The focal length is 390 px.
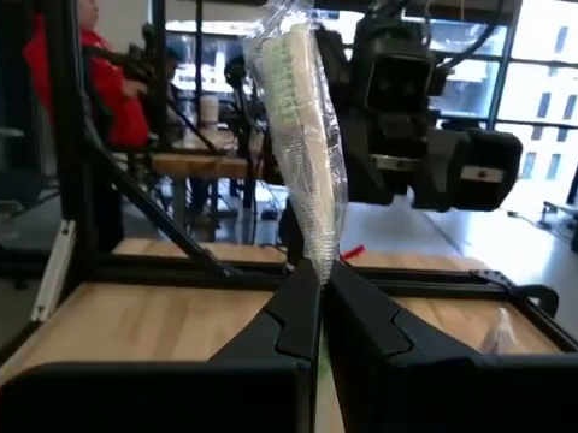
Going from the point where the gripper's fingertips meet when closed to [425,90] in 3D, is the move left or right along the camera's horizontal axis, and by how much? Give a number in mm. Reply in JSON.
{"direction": "right", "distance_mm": 82}

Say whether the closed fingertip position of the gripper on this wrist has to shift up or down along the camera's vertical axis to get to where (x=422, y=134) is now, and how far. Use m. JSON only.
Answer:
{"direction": "up", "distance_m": 0.072}

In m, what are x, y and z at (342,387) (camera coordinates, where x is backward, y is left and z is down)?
(-0.083, -0.011, 0.036)

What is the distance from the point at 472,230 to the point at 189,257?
318.3 centimetres

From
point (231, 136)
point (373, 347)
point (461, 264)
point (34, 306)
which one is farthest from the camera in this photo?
point (231, 136)

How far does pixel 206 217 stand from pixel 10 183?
45.85 inches

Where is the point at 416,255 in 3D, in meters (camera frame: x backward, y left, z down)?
(-0.793, -0.257, 0.079)

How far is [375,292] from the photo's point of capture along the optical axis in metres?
0.083

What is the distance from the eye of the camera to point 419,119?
26.4 centimetres

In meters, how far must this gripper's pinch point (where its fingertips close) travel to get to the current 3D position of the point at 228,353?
0.054

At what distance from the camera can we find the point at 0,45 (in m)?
2.875

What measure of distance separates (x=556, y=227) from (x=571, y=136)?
1.422 meters

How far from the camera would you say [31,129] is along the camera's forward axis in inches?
119.28

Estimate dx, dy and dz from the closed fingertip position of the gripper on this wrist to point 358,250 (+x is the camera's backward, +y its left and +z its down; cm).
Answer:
(-60.9, -11.6, 4.5)

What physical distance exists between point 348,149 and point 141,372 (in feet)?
0.704

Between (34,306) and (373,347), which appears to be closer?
(373,347)

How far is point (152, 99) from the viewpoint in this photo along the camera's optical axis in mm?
1764

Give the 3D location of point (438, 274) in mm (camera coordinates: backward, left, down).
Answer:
(-704, -270, 105)

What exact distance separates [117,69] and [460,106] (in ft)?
12.561

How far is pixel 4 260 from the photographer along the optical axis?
0.646 meters

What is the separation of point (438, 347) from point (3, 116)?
11.888ft

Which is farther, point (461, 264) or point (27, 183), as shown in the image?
point (27, 183)

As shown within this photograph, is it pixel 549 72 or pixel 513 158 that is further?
pixel 549 72

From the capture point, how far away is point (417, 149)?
0.261 m

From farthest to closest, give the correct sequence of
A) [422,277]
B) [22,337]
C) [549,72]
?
[549,72]
[422,277]
[22,337]

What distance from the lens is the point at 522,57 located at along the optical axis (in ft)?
13.528

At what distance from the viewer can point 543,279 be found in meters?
2.563
